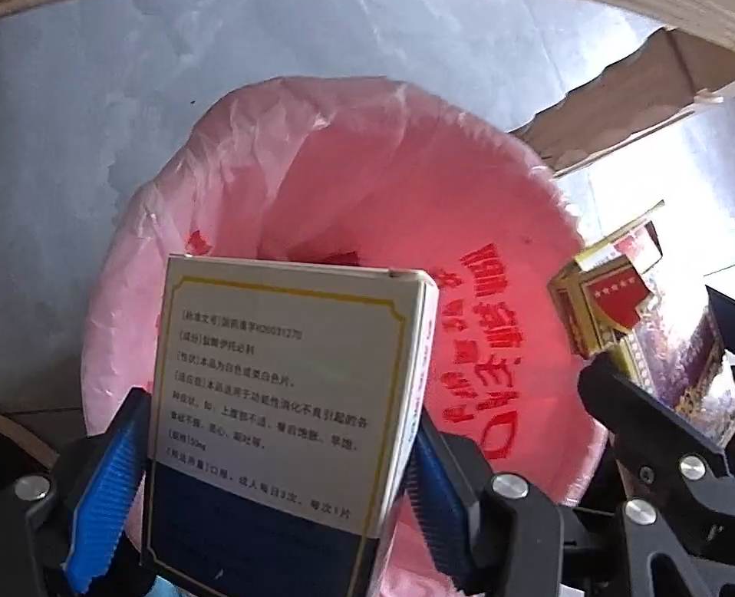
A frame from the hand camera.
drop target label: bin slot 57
How far is the pink bag near (400, 189) to the spot at pixel (370, 364) (metres)? Digits only.
0.198
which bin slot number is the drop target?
The drop target is bin slot 57.
What's the distance from my viewpoint to the card box near (653, 342) (metres)? Digits only.
0.122
What's the camera's distance to the pink bag near (400, 189) (metres)? Digits only.
0.267
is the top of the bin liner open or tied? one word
Open
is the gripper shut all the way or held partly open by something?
Partly open, gripping a box
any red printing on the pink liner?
Yes, there are red characters printed on it.
What's the length of the vector from the card box near (653, 342) to the spot at pixel (192, 295) (metres)? Digits only.
0.128
